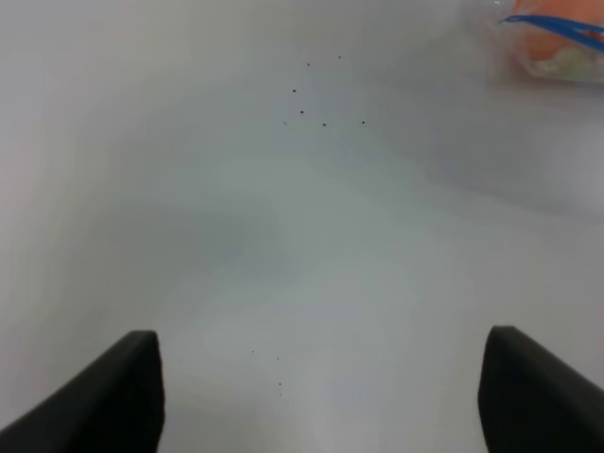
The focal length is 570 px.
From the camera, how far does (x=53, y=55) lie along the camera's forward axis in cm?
55.7

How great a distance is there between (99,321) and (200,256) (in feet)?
0.27

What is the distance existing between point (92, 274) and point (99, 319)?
0.04 meters

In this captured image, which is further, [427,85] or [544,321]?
[427,85]

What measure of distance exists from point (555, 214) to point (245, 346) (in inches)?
9.92

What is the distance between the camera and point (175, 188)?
1.520 ft

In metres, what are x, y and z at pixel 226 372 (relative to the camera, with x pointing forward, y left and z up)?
(0.371, 0.048, -0.096)

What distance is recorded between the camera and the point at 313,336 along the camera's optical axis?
384mm

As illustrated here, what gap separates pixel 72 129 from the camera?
1.657ft

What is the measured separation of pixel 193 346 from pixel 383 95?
279 mm

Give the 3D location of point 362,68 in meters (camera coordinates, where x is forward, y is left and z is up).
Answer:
(0.536, -0.058, 0.144)

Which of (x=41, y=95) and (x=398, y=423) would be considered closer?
(x=398, y=423)

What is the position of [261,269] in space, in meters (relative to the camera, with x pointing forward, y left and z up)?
(0.415, 0.028, -0.034)

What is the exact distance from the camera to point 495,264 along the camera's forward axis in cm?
41.3

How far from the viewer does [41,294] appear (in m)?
0.41

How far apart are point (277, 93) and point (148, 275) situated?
0.21m

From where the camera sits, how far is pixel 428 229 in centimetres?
43.3

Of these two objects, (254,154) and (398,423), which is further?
(254,154)

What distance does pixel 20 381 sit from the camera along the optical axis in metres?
0.37

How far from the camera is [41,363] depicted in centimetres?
37.7

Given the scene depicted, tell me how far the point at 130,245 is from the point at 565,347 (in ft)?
1.02
